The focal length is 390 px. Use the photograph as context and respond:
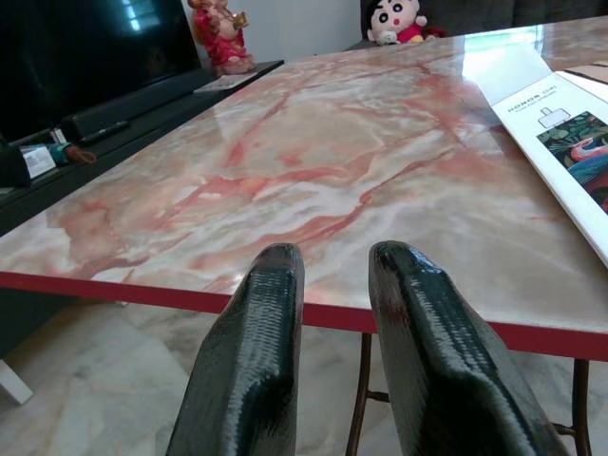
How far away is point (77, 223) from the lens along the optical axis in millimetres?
372

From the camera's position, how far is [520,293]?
0.635 ft

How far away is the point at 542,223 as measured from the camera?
23.6 centimetres

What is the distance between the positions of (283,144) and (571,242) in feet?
1.005

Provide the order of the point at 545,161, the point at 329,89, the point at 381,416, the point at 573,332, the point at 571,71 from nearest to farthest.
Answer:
the point at 573,332, the point at 545,161, the point at 571,71, the point at 329,89, the point at 381,416

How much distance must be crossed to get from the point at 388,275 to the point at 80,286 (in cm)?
27.7

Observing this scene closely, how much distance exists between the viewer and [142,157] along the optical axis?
20.37 inches

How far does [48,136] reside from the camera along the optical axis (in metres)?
1.259

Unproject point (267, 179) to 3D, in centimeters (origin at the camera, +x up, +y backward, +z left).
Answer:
(4.5, -37.2, 3.7)

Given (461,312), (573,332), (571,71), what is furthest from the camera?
(571,71)

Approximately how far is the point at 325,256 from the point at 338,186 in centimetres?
9.6

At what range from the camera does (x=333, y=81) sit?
2.218 feet

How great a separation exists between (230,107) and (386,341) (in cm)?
63.4

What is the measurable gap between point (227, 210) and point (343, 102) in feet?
0.967

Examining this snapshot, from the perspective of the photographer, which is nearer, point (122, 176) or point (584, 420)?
point (122, 176)

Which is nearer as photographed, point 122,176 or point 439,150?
point 439,150

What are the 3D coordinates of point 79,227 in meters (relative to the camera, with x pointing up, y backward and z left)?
(-0.001, -0.363, 0.213)

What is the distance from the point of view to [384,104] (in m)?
0.507

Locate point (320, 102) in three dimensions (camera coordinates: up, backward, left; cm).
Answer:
(18.4, -57.4, -2.2)

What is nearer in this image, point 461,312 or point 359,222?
point 461,312

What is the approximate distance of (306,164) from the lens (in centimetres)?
38.3

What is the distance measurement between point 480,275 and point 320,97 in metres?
0.458

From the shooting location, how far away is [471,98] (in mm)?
462
